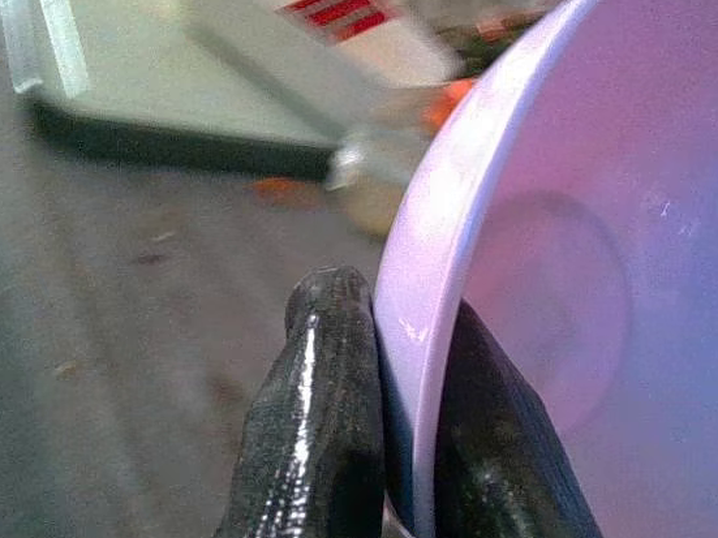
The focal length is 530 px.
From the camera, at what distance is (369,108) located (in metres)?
0.34

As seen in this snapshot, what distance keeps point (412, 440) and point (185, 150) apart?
0.816 ft

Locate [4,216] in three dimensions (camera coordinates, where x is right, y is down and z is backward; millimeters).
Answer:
(-147, -22, -219)

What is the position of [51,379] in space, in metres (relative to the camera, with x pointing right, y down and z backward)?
(-0.101, 0.036, -0.174)

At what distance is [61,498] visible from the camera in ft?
0.49

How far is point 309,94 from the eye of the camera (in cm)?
37.2

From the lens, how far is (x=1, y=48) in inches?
12.44

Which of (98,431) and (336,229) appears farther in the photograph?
(336,229)

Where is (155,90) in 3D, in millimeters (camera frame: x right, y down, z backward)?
(-117, -103, -305)

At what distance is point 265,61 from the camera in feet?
1.27

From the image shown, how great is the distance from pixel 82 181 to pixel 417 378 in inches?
9.56

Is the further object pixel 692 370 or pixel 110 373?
pixel 110 373

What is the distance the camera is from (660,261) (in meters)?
0.14

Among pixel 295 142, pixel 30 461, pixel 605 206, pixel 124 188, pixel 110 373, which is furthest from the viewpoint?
pixel 295 142

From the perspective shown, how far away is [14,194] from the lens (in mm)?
231

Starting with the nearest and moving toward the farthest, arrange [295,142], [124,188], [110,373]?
[110,373] < [124,188] < [295,142]

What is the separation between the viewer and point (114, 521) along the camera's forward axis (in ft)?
0.49

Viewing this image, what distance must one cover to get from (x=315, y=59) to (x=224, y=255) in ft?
0.57

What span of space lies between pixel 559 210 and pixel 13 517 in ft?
0.53

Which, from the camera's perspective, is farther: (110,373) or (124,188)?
(124,188)

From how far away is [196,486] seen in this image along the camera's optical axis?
0.17 metres

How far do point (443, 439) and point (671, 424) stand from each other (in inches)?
4.62

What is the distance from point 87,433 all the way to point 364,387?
0.449ft
